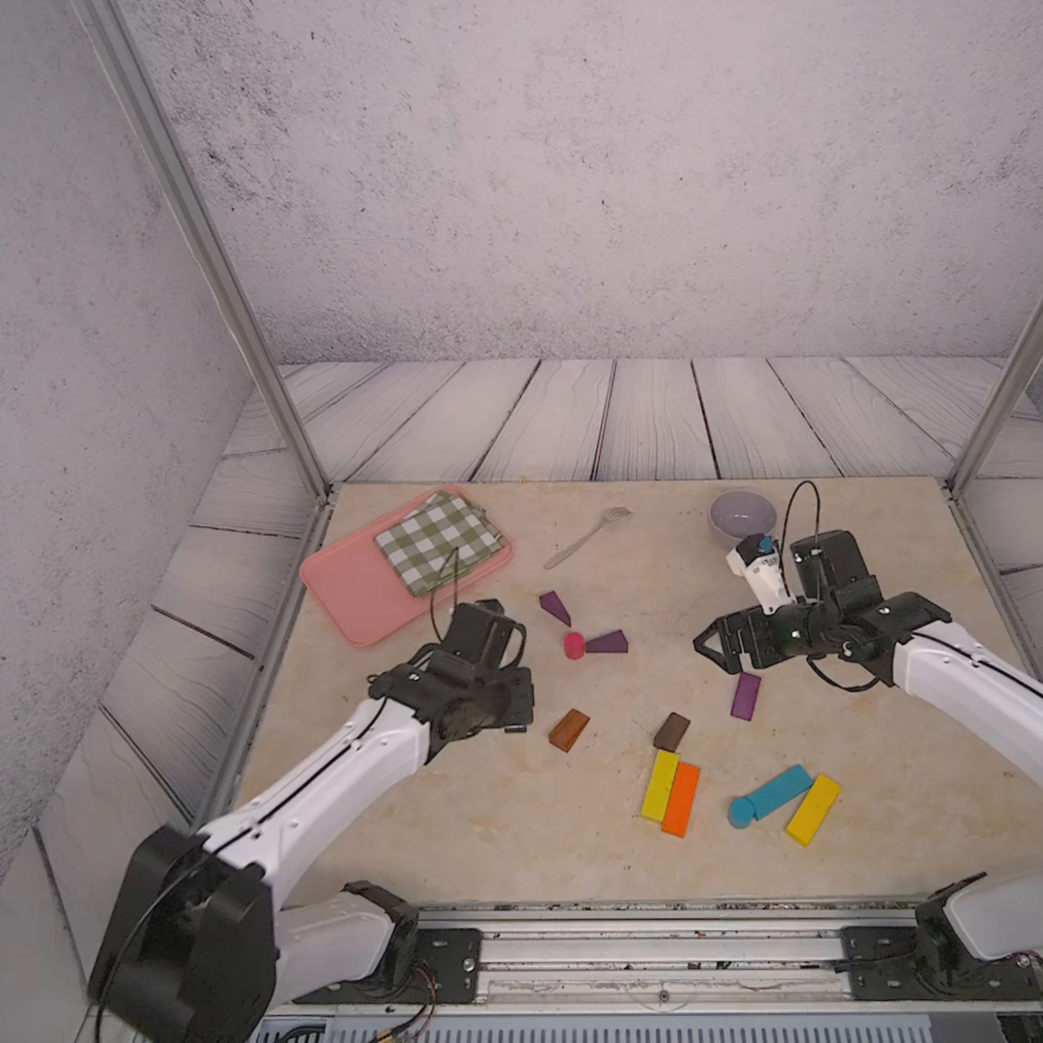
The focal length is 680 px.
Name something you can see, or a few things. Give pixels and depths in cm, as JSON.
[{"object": "purple block", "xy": [748, 688], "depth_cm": 95.9}, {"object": "pink plastic tray", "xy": [439, 543], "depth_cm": 113.9}, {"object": "orange long block", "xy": [679, 809], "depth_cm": 85.6}, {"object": "dark brown block", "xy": [673, 727], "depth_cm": 92.9}, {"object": "green checkered cloth", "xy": [445, 532], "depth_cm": 115.8}, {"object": "teal cylinder block", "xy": [797, 780], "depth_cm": 88.6}]
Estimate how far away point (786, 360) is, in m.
1.09
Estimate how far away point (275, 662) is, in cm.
102.8
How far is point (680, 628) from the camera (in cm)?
103.7
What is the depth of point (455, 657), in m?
0.66
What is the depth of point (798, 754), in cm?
91.1
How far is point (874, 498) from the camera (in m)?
1.23
